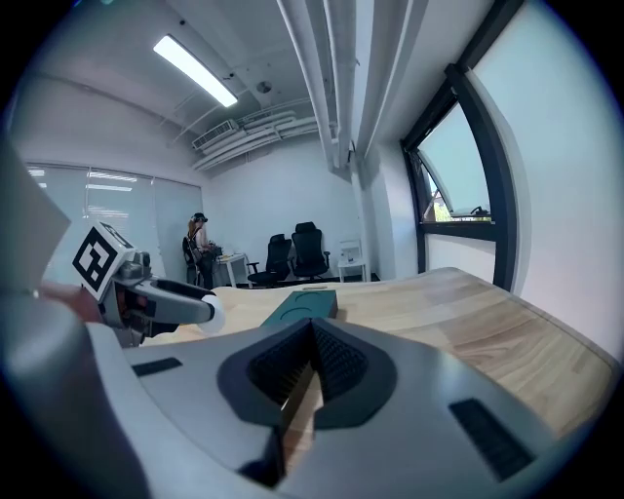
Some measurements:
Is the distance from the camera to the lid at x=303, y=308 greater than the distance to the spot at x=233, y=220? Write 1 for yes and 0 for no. 0
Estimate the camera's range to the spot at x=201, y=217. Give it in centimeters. 209.0 cm or so.
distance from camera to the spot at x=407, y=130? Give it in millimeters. The camera is 999 mm from the spot at x=407, y=130.
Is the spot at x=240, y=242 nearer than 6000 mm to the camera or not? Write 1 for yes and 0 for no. 1
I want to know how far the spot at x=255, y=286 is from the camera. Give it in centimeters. The spot at x=255, y=286 sits about 289.7 cm away.
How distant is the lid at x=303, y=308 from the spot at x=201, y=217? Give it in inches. Close to 102.1 in.
